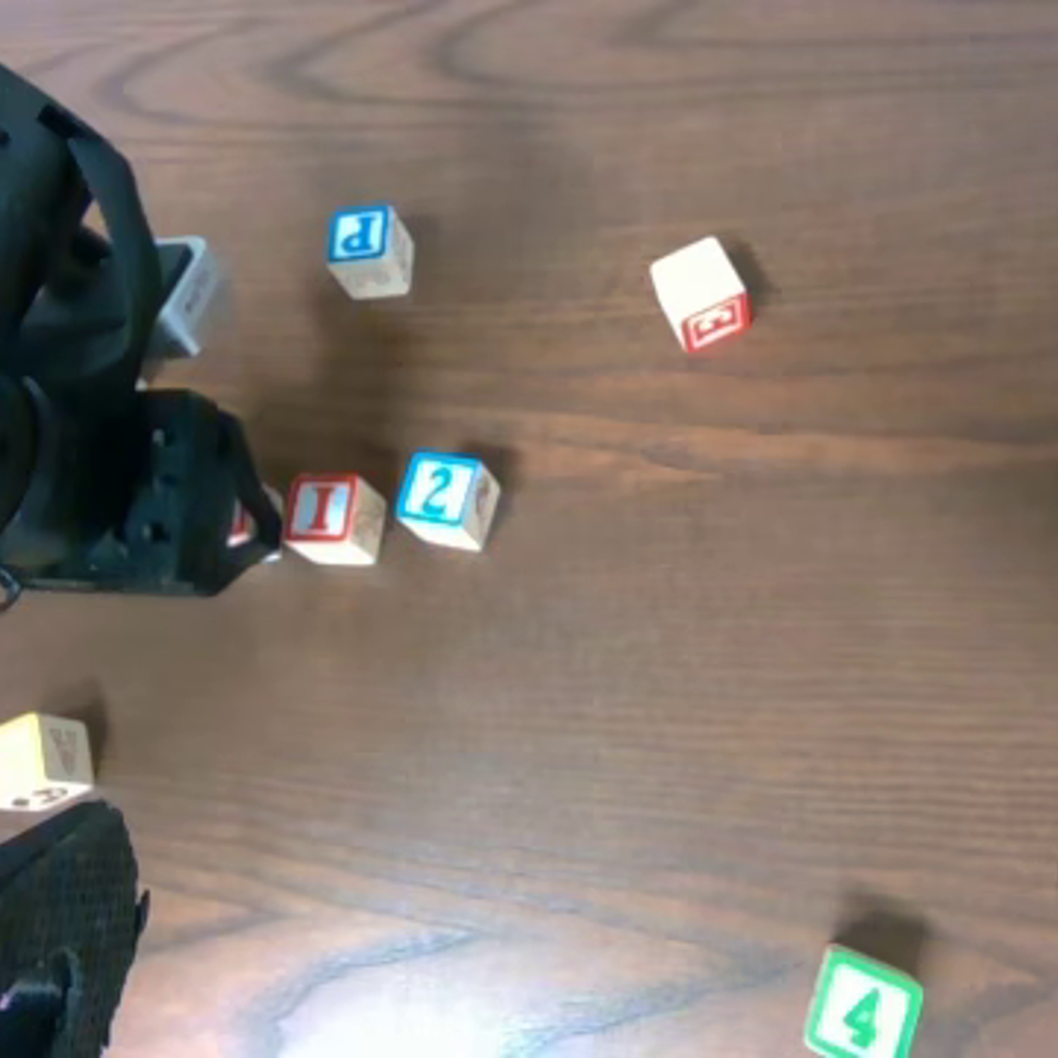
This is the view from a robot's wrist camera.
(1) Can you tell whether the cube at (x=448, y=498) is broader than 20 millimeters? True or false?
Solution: True.
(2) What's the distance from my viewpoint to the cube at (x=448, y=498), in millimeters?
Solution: 381 millimeters from the camera.
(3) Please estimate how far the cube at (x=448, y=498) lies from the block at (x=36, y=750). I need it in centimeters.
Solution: Roughly 19.5 centimeters in a straight line.
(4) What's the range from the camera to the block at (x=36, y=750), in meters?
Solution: Depth: 0.381 meters.
